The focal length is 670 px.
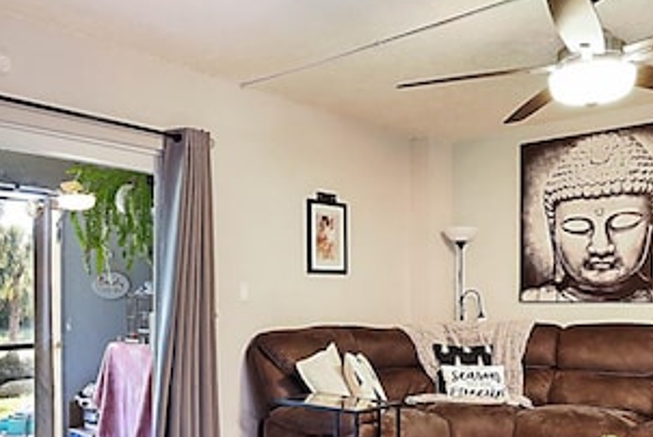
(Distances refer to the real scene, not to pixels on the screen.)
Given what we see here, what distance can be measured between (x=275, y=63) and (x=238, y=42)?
39 centimetres

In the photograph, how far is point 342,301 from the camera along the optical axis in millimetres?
5064

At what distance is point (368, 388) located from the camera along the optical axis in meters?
4.25

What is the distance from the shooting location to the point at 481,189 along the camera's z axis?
5773 mm

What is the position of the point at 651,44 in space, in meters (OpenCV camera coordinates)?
(1.26, -0.66, 2.75)

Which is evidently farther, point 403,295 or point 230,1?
point 403,295

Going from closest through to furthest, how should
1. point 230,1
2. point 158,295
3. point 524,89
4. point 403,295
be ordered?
point 230,1, point 158,295, point 524,89, point 403,295

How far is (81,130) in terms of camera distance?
3507 mm

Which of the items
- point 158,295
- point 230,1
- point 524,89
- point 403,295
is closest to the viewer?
point 230,1

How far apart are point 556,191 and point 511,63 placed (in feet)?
5.39

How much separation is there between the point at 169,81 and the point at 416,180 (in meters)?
2.54

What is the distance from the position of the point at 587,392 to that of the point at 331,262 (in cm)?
199

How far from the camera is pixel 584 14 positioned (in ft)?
8.43

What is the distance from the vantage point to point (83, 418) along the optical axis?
11.9 feet

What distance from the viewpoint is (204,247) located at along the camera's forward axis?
381 centimetres

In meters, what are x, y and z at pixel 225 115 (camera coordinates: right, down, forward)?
(-0.64, -0.63, 4.33)

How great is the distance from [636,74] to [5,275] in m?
3.08

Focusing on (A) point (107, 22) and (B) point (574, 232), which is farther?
(B) point (574, 232)

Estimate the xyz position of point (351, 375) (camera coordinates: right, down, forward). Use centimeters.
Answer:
(16, 102, 426)

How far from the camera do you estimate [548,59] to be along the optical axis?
4.03m

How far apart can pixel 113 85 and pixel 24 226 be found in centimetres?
90

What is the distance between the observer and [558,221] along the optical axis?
17.5 ft

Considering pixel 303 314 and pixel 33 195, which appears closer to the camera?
pixel 33 195
